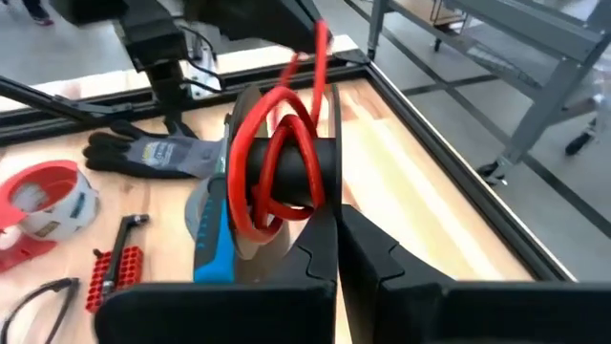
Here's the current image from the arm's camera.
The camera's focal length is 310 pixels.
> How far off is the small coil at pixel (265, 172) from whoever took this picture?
0.109 m
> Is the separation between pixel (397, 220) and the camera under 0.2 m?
no
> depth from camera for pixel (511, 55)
1.280 m
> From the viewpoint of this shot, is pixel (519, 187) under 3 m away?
yes
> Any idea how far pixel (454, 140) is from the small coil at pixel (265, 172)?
1.711 m
